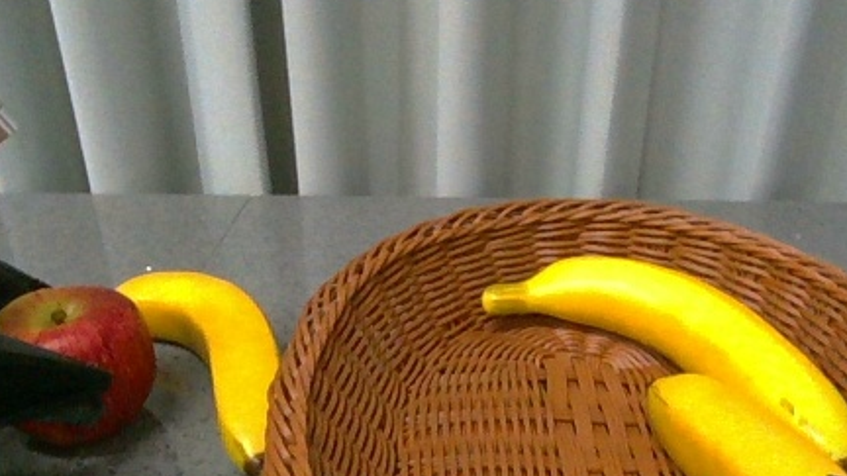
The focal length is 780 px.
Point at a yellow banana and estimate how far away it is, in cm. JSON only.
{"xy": [710, 333], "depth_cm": 36.0}
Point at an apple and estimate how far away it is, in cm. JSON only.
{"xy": [87, 324], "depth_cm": 34.0}
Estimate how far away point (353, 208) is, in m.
0.620
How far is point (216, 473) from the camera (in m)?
0.344
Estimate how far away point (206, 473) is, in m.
0.344
